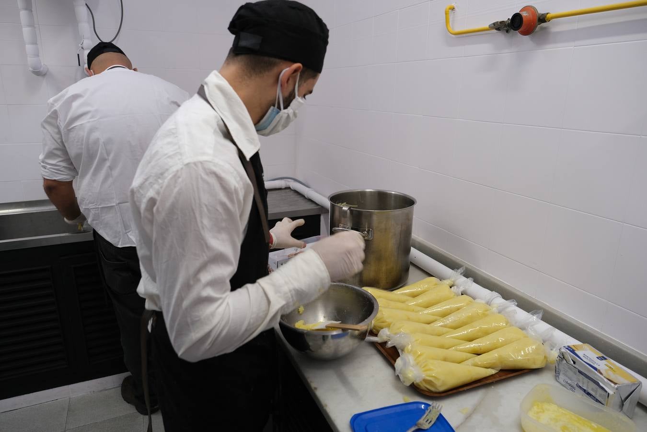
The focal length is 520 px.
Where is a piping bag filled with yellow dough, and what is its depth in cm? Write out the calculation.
Location: (436, 374)
Opposite edges: (395, 371), (493, 374)
Size in pixels = sqrt((493 - 395)^2 + (374 - 371)^2) = 98 px
Actual size ≈ 24.3 cm
Depth = focal length * actual size / size in pixels = 520 * 24.3 / 98 = 128.9 cm
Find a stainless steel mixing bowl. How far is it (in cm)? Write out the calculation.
Location: (330, 310)
Opposite edges: (288, 342), (375, 298)
Size in pixels = sqrt((375 - 288)^2 + (342 - 298)^2) = 97 px
Actual size ≈ 28.2 cm
Depth = focal length * actual size / size in pixels = 520 * 28.2 / 97 = 151.2 cm
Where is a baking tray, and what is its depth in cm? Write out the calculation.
Location: (487, 379)
Opposite edges: (377, 348), (532, 369)
Size in pixels = sqrt((532 - 377)^2 + (369 - 348)^2) = 156 px
Actual size ≈ 41.4 cm
Depth = focal length * actual size / size in pixels = 520 * 41.4 / 156 = 138.0 cm
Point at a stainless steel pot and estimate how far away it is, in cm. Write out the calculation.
Location: (377, 233)
Opposite edges: (360, 189), (397, 287)
Size in pixels = sqrt((397 - 360)^2 + (287 - 189)^2) = 105 px
Actual size ≈ 34.9 cm
Depth = focal length * actual size / size in pixels = 520 * 34.9 / 105 = 172.8 cm
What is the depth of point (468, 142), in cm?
177.9
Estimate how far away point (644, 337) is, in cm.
133.4
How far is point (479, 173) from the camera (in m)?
1.751
